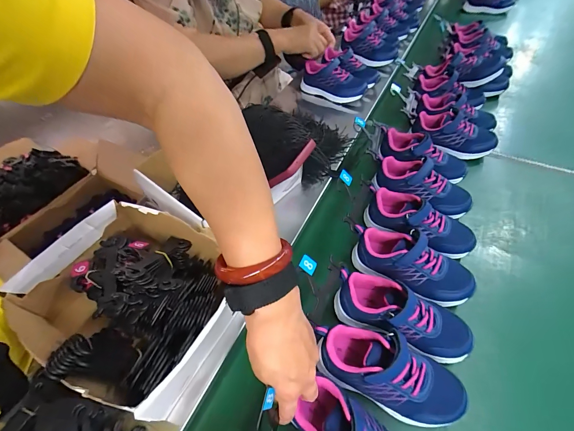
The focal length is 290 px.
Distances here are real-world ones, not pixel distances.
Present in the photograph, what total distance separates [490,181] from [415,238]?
29.1 centimetres

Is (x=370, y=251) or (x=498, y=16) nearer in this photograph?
(x=370, y=251)

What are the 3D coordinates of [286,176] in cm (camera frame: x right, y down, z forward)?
(-0.1, -5.4, 40.8)

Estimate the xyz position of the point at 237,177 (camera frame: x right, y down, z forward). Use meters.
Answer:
(-0.038, -0.029, 0.227)

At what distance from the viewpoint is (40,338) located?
37.2 centimetres

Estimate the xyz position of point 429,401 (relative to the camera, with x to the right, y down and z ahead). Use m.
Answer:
(0.156, 0.203, 0.321)

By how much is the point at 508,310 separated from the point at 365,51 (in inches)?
27.25

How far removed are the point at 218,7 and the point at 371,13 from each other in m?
0.487

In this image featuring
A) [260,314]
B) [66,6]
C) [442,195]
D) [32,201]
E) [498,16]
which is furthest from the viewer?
[32,201]

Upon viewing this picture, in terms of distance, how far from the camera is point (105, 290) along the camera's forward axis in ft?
1.230

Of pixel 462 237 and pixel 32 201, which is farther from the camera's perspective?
pixel 32 201

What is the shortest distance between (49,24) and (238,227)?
156 mm

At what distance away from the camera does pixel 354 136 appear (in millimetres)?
627

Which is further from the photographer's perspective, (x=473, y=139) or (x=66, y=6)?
(x=473, y=139)

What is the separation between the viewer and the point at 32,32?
148mm

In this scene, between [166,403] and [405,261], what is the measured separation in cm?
33.4

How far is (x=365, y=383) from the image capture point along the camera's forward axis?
1.072 ft

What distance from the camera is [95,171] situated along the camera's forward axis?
1.326 meters

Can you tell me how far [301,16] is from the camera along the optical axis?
30.15 inches

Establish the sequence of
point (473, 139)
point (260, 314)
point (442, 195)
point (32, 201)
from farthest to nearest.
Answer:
point (32, 201) > point (473, 139) > point (442, 195) > point (260, 314)

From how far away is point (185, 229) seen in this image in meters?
0.404

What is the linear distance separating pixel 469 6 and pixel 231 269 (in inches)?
56.54

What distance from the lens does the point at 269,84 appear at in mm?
886
